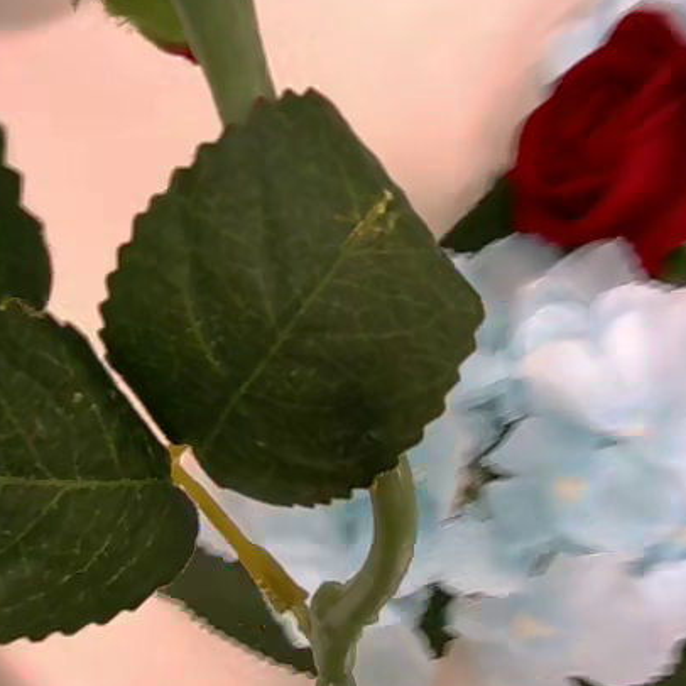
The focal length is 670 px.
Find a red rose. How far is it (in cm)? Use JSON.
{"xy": [658, 141], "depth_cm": 19.2}
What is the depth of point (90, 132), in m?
0.219
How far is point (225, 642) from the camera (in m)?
0.239
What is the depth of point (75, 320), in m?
0.220
